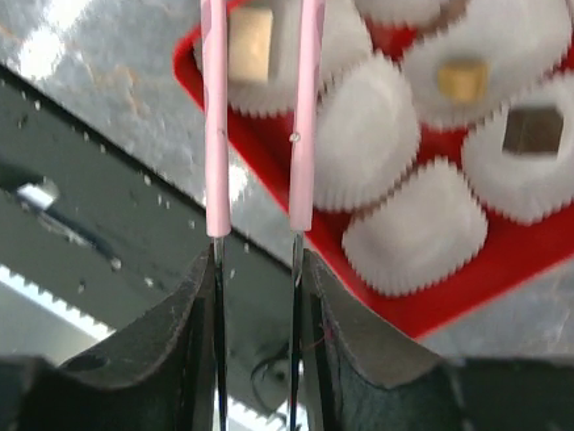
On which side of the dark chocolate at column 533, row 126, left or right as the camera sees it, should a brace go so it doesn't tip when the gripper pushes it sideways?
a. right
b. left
a.
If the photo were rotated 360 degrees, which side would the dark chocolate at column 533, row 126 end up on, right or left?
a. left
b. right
b.
